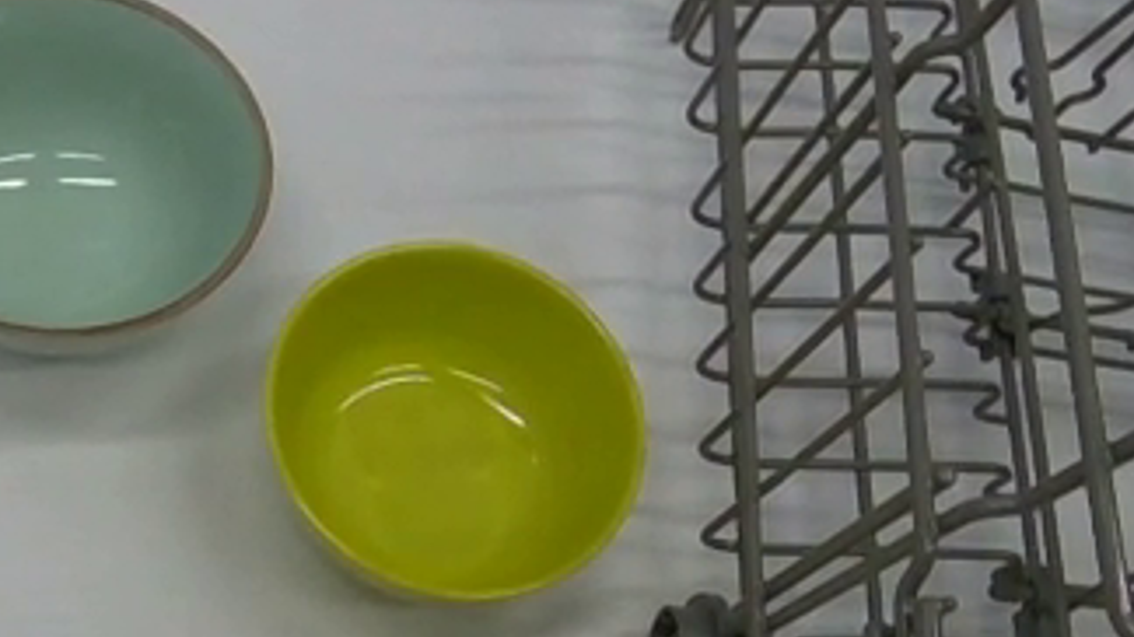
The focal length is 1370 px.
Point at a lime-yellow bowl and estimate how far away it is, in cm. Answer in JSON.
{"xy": [456, 414], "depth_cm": 44.3}
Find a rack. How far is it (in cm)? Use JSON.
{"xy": [1114, 204], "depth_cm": 53.0}
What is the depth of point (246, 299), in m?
0.450
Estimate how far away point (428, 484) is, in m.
0.433
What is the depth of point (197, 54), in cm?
41.0
